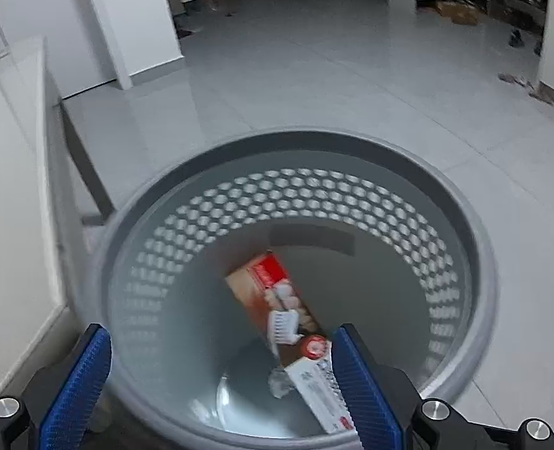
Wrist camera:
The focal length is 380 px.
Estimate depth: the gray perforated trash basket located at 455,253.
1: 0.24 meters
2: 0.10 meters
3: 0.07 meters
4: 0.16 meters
1
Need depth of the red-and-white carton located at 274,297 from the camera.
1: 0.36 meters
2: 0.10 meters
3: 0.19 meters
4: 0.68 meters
1
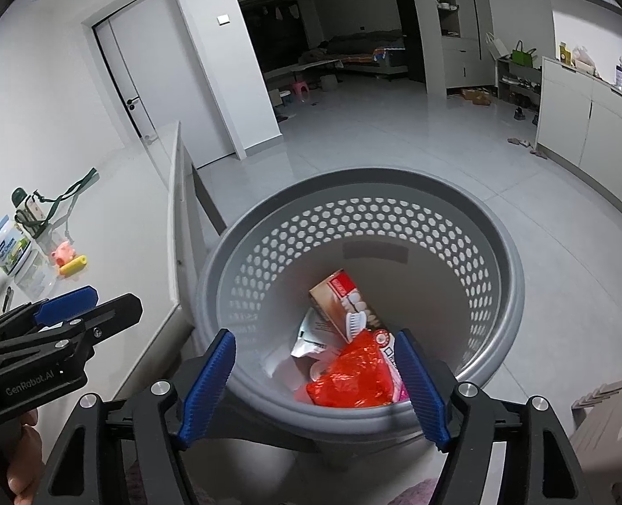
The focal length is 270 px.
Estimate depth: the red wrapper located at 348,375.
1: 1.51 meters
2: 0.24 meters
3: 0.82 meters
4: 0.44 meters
2
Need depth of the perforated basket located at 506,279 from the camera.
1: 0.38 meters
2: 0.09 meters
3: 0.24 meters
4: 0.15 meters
4
